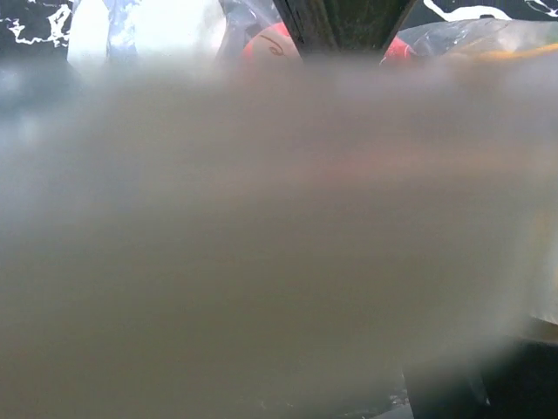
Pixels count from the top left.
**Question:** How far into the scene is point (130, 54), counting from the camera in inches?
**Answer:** About 7.8 inches

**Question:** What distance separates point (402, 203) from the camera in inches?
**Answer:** About 6.9 inches

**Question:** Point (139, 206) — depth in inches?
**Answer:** About 7.1 inches

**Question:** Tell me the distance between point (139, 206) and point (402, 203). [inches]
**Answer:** About 4.9 inches

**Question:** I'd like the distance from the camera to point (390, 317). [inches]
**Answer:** About 6.3 inches

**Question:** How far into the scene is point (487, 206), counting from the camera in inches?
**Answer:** About 6.9 inches

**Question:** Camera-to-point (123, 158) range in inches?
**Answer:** About 7.4 inches

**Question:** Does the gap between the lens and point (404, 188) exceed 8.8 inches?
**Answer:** No

